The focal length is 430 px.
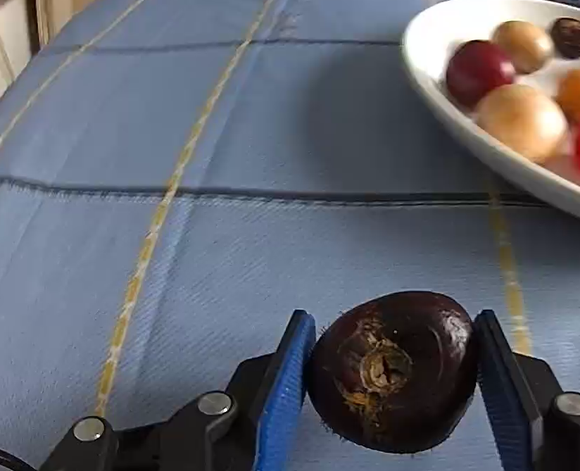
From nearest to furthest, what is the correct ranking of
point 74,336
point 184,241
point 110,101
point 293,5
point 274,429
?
point 274,429 → point 74,336 → point 184,241 → point 110,101 → point 293,5

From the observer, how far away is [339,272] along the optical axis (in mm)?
173

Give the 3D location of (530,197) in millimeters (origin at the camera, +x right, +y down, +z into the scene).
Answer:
(115, -18, 185)

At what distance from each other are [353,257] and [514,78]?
13.3 cm

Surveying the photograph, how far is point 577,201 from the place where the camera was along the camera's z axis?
139 millimetres

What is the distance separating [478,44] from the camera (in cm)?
19.9

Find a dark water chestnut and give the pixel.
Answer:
(392, 372)

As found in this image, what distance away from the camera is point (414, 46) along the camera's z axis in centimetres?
21.7

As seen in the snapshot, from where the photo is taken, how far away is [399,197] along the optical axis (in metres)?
0.195

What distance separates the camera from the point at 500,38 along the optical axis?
0.238m

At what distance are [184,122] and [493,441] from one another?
227 millimetres

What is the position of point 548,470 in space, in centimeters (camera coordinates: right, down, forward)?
(4.2, 4.2, 5.7)

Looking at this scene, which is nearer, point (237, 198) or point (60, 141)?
point (237, 198)

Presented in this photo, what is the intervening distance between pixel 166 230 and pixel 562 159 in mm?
198

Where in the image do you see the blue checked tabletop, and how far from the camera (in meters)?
[272,118], 0.245 meters

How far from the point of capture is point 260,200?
20.3 cm

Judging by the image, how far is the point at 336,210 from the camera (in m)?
0.194

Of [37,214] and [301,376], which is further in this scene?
[37,214]
